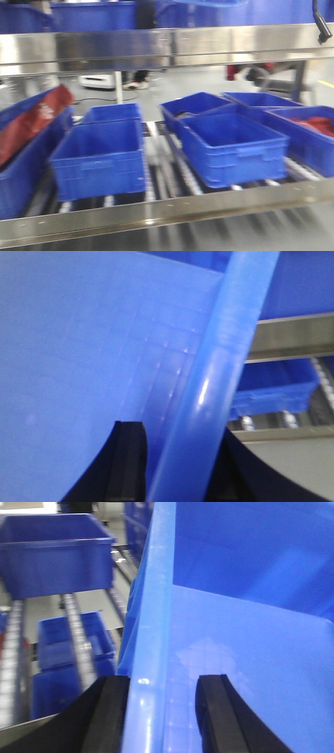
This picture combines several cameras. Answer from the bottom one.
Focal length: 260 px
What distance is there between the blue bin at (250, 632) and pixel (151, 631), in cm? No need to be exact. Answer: 26 centimeters.
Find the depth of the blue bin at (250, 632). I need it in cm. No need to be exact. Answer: 34 centimeters.
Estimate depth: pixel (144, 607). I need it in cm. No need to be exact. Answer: 12 centimeters.
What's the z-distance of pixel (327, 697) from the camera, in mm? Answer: 321 millimeters.
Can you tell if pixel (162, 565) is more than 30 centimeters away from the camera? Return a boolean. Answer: False
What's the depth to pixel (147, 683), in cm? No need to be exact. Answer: 10 centimeters.
